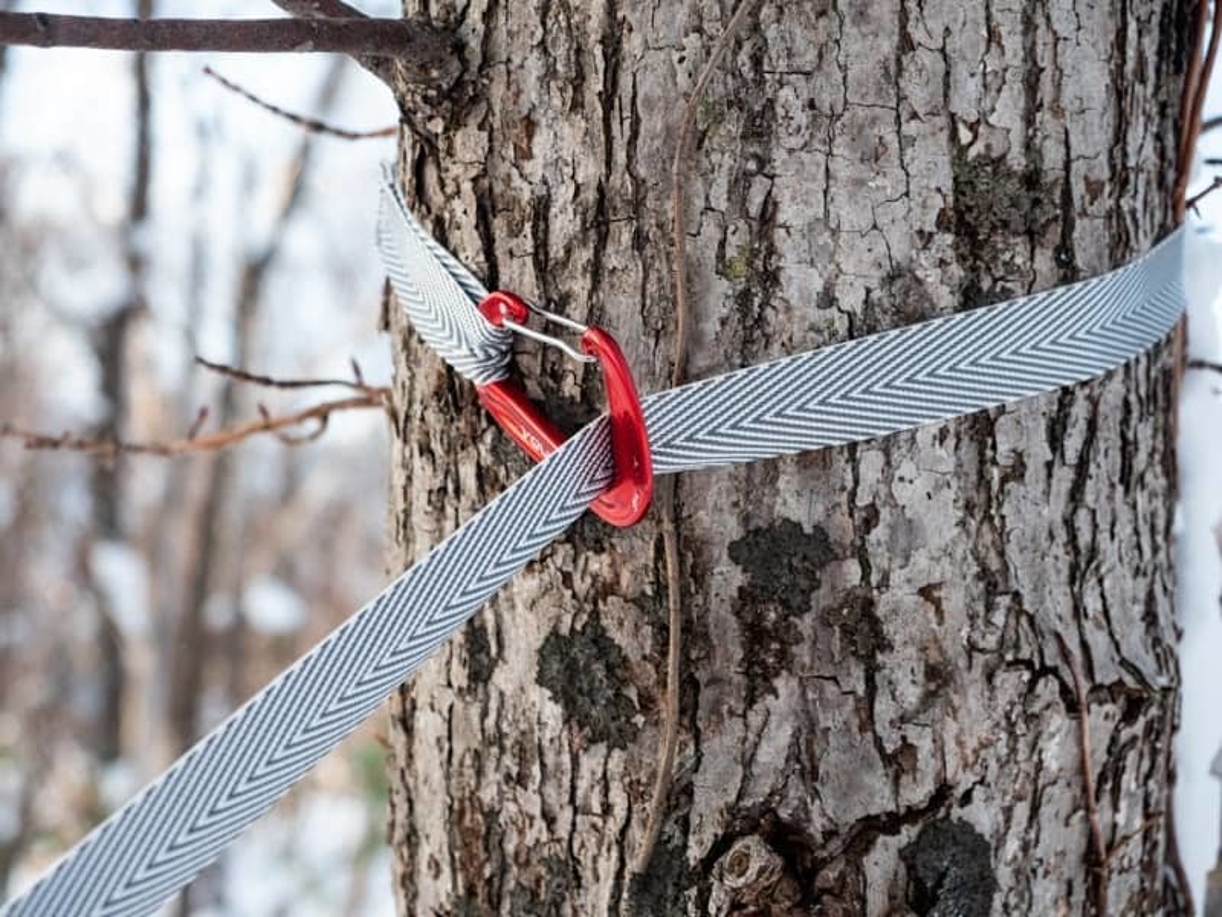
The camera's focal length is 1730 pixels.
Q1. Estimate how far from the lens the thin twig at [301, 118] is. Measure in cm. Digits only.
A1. 72.7

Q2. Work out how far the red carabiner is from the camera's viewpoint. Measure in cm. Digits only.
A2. 53.7

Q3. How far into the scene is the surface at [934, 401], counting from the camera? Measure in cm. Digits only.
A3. 52.5

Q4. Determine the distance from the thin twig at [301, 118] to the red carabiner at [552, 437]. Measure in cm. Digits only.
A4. 25.9

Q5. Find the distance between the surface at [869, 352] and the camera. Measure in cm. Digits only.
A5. 52.2

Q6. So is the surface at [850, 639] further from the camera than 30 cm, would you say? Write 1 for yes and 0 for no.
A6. 1

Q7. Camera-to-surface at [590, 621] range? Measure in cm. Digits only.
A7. 55.2

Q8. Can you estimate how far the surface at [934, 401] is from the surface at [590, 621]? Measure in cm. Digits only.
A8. 12.8

